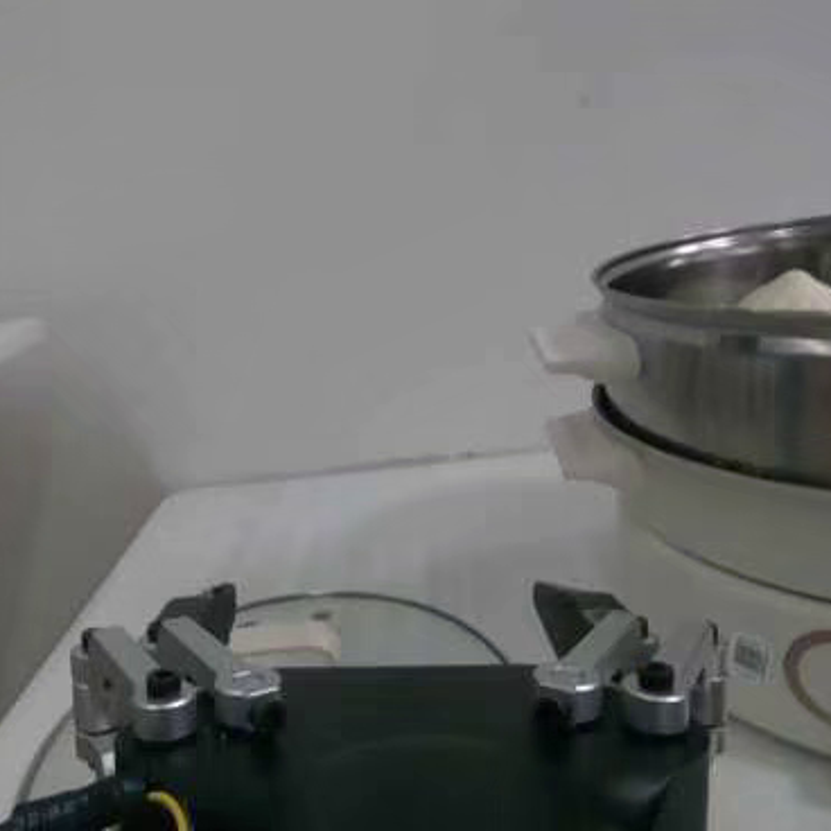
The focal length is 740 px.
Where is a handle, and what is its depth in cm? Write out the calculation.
Position in the image: (583, 346)
Endpoints: (534, 347), (637, 347)
Size in the image = 637 - 534 = 103 px
Physical size ≈ 5.5 cm
Distance from the camera = focal length * physical size / size in the image = 740 * 5.5 / 103 = 39.5 cm
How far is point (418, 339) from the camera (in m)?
0.725
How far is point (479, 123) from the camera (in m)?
0.655
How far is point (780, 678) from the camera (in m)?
0.339
